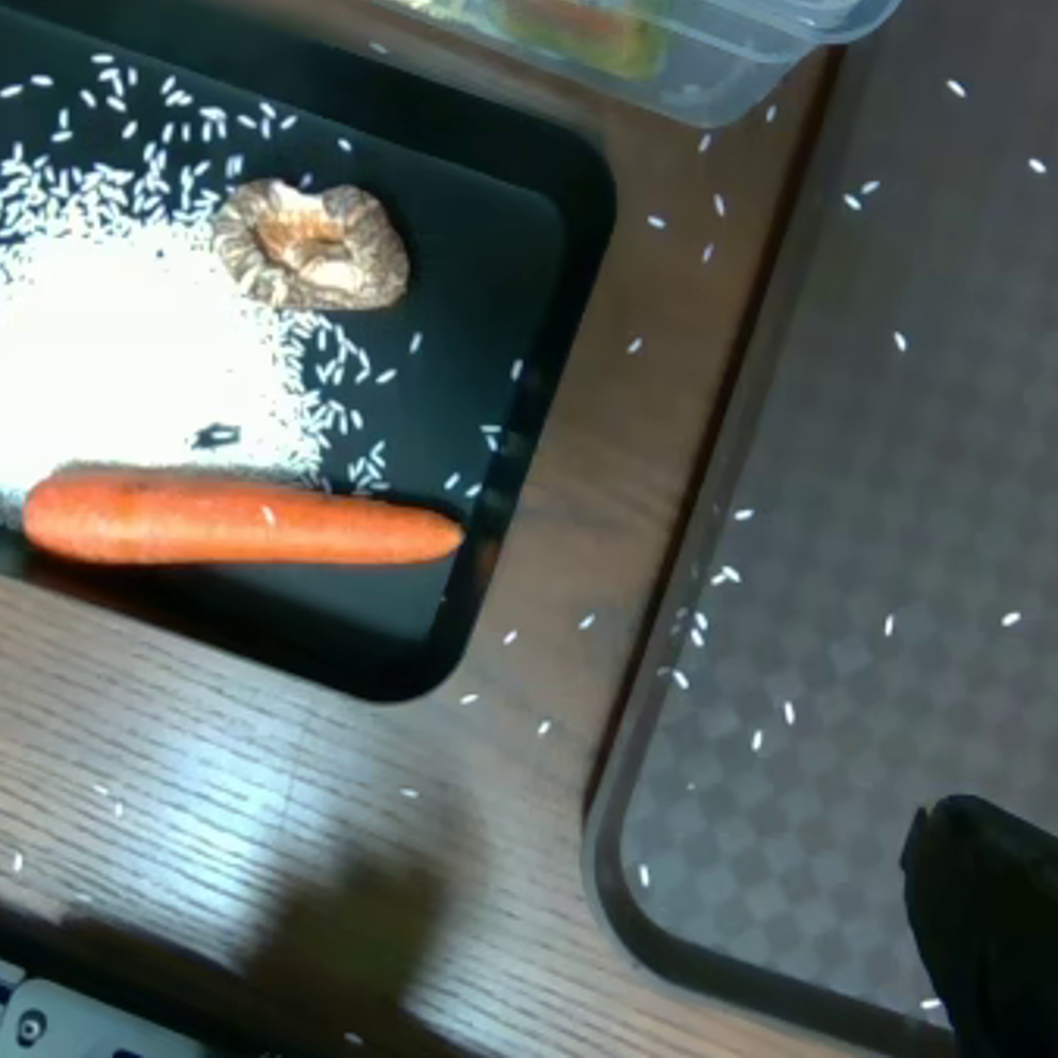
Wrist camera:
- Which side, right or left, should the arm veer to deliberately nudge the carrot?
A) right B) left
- B
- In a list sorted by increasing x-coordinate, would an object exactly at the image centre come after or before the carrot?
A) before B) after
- B
